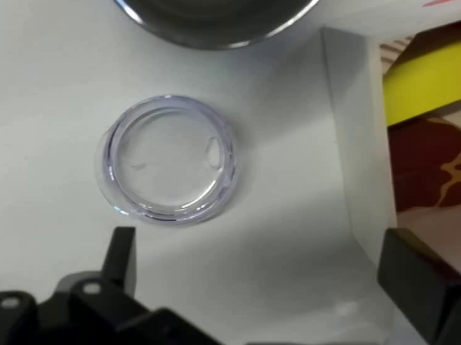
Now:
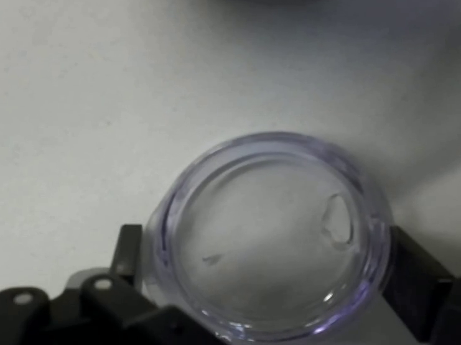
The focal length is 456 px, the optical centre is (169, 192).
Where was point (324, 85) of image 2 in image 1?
[214, 76]
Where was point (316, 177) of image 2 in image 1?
[205, 129]
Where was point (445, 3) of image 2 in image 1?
[283, 40]
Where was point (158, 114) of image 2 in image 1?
[116, 79]
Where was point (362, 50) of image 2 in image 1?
[237, 60]
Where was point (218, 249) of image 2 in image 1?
[143, 166]
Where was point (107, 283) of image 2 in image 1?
on the gripper
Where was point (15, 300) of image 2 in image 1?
on the gripper
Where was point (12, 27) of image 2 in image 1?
[31, 13]
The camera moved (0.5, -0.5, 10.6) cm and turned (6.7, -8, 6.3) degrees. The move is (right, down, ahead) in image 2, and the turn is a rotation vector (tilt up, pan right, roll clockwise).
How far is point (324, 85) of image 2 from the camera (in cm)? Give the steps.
Match in image 1: (214, 76)
Lens distortion: small
Without the rotation = (214, 76) rotated by (-6.7, 8, -6.3) degrees = (268, 122)
Shift in x = 268 - 324 = -56 px
Pixels from centre = 268 - 169 = 99 px
Depth = (focal length · move right - pixels from centre · move ahead) / shift = (456 · 0.5 - 99 · 10.6) / (-56) = (228 - 1049.4) / (-56) = -821.4 / (-56) = 14.7 cm
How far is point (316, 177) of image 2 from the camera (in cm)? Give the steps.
Match in image 1: (205, 129)
Lens distortion: small
Without the rotation = (205, 129) rotated by (-6.7, 8, -6.3) degrees = (265, 175)
Shift in x = 265 - 316 = -51 px
Pixels from centre = 265 - 169 = 96 px
Depth = (focal length · move right - pixels from centre · move ahead) / shift = (456 · 0.5 - 96 · 10.6) / (-51) = (228 - 1017.6) / (-51) = -789.6 / (-51) = 15.5 cm
